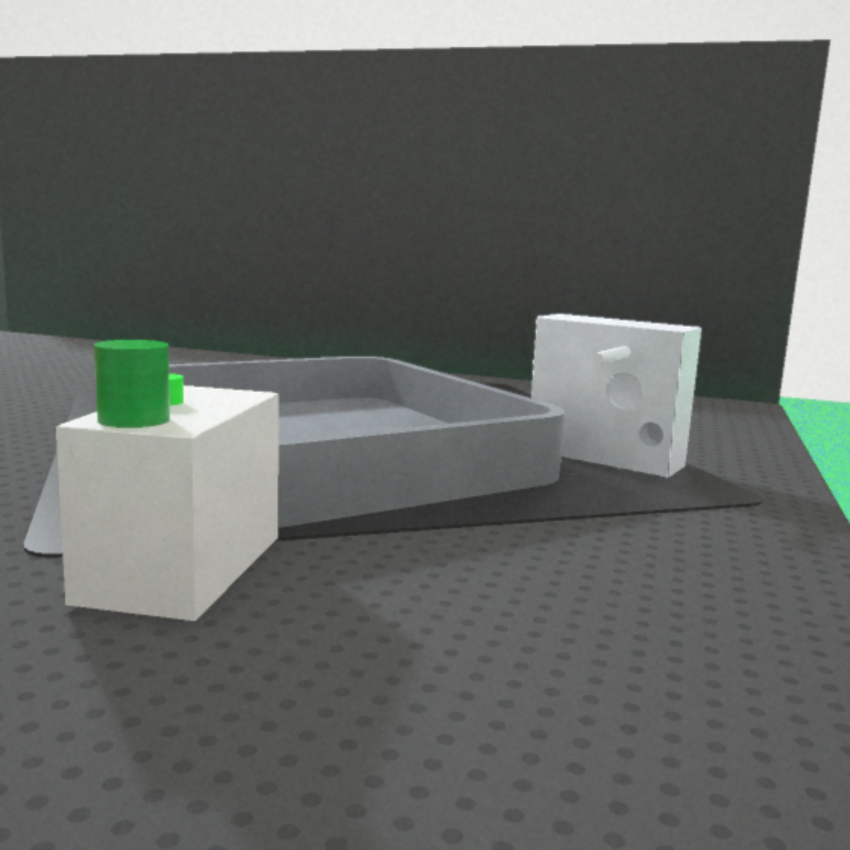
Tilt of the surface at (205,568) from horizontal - 90 degrees
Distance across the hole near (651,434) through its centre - 1.7 centimeters
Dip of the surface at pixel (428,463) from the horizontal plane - 90 degrees
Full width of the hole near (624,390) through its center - 2.5 centimeters
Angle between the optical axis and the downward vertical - 77 degrees
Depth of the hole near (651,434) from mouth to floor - 1.7 centimeters
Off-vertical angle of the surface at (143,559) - 0 degrees
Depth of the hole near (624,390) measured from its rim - 0.5 centimeters
